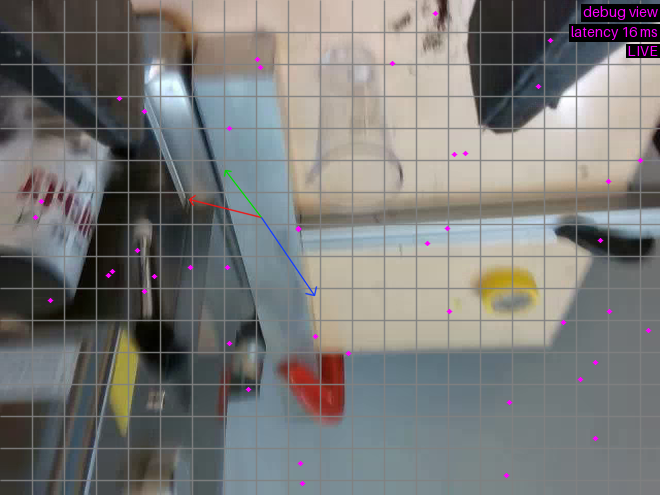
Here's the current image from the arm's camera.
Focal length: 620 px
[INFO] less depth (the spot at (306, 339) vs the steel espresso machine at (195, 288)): the steel espresso machine at (195, 288)
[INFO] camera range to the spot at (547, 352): 82.6 cm
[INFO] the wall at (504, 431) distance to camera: 78.1 cm
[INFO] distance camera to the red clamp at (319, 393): 69.5 cm
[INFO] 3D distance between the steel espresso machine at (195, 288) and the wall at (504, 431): 51.9 cm
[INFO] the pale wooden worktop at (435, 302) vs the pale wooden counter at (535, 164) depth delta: 16.0 cm
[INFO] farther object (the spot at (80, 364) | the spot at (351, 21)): the spot at (351, 21)
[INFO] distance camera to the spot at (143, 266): 42.4 cm
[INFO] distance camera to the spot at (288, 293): 57.1 cm
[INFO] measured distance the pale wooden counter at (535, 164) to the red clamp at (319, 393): 34.6 cm
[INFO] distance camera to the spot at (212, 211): 46.3 cm
